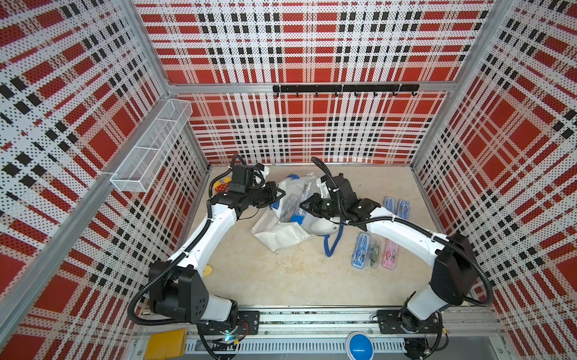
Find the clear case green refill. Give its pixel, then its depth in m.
(373, 257), 0.882 m
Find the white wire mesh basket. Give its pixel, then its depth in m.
(138, 173), 0.694 m
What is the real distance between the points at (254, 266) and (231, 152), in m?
0.650
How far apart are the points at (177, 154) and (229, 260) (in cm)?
54.1
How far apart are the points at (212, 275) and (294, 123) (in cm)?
76.5
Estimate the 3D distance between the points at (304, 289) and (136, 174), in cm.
69.2
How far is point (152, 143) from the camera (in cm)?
78.5
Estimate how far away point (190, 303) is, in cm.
41.4
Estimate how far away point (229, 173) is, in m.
0.634
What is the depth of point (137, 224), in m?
0.761
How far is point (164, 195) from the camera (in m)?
0.914
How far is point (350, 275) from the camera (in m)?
0.861
